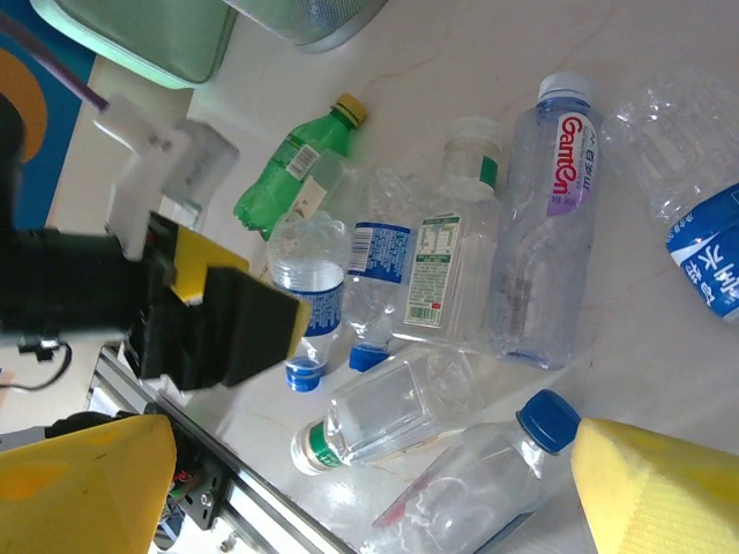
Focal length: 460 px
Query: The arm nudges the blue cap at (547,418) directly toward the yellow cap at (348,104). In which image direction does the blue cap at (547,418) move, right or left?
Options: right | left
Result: left
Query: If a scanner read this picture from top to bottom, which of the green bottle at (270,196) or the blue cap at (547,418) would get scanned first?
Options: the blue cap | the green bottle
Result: the green bottle
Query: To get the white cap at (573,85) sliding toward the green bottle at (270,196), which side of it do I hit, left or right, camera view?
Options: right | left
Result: right
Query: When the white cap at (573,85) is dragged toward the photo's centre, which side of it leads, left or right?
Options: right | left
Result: left
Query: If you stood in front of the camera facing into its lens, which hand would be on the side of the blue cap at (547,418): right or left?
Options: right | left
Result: left
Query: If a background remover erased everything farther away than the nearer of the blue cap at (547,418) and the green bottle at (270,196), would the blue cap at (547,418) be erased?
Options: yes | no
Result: no
